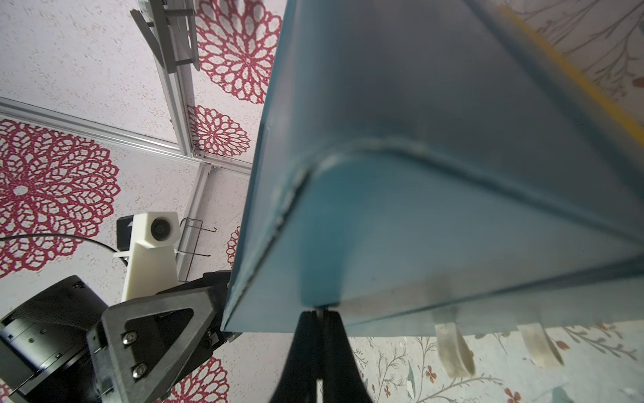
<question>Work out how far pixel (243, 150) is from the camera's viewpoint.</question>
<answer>That's 70.0 cm.</answer>
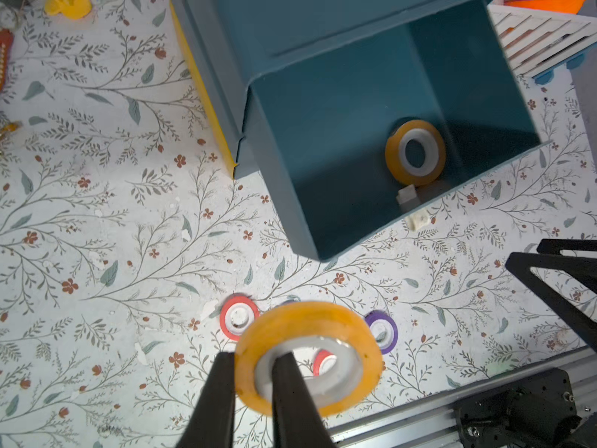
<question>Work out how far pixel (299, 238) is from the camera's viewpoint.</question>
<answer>That's 17.3 cm.</answer>
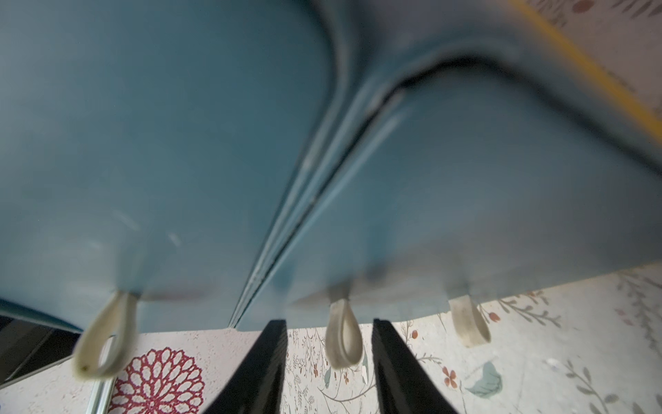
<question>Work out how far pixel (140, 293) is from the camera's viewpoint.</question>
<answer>That's 7.3 cm.</answer>
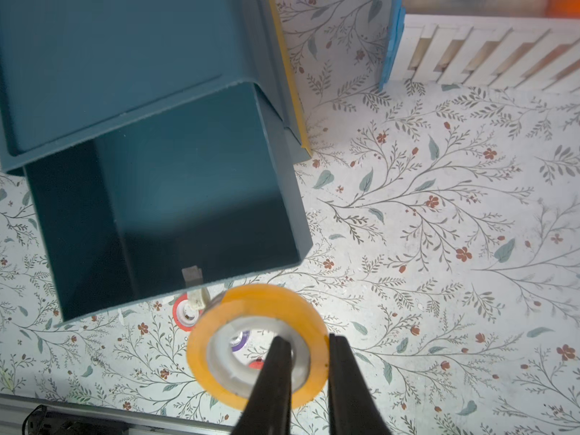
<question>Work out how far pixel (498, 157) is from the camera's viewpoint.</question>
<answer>That's 29.6 cm.</answer>
